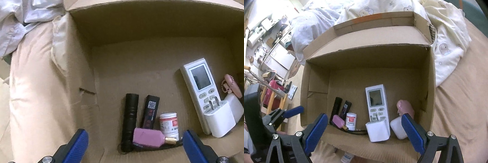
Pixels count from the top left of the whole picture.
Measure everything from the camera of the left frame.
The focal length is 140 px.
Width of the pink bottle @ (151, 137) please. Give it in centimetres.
roughly 2.4 cm
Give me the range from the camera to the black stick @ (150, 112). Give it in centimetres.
roughly 21.3 cm
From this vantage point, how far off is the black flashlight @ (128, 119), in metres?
roughly 0.205 m
